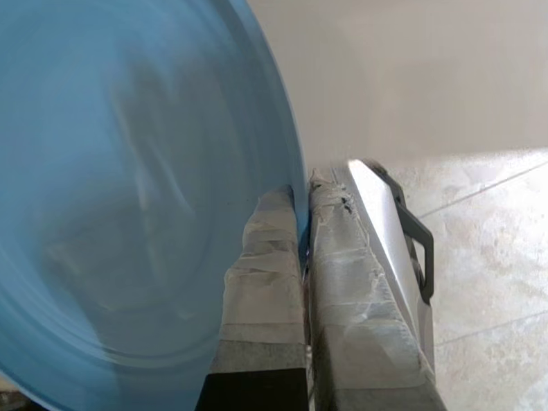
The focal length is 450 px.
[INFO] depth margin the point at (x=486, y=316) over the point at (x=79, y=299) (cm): 88.6
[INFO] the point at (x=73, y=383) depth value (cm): 19.4
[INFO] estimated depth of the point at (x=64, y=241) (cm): 20.4
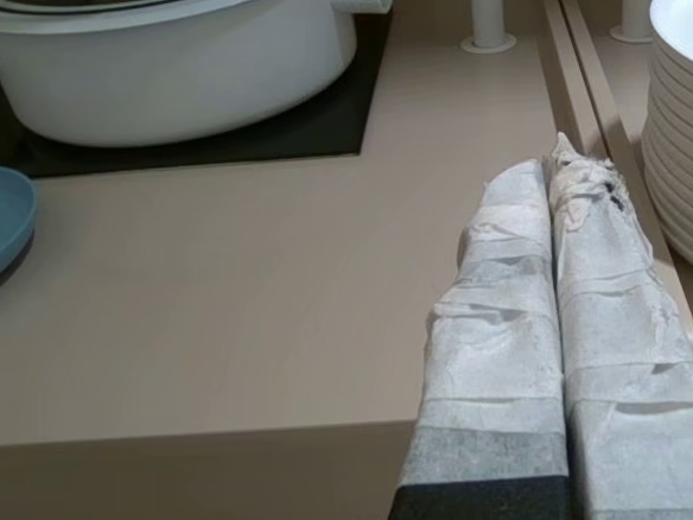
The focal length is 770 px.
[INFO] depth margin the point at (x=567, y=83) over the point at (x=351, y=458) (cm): 15.8
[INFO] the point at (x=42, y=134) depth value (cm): 64.9
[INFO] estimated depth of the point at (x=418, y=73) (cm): 62.2
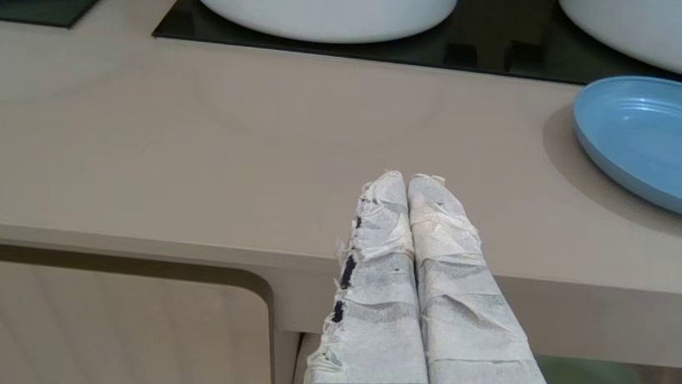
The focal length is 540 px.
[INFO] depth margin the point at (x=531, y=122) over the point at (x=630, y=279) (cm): 13.7
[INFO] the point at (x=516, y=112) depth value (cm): 49.4
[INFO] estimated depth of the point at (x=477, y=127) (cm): 47.0
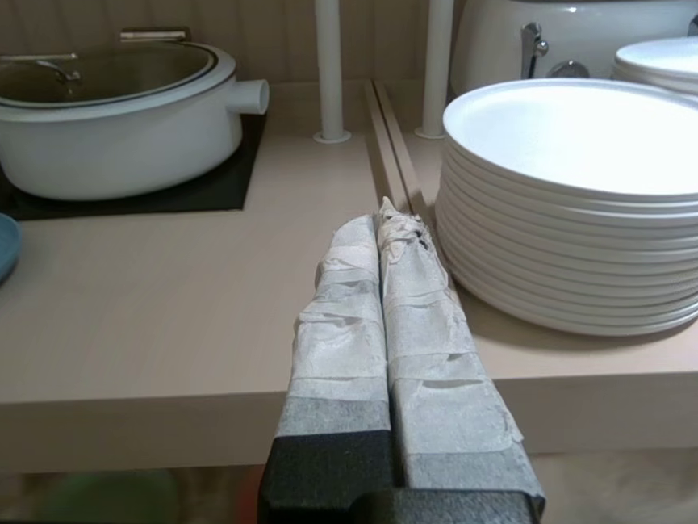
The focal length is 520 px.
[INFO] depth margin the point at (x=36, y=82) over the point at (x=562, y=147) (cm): 26.0
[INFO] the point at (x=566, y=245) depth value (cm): 33.0
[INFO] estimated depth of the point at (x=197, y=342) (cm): 37.6
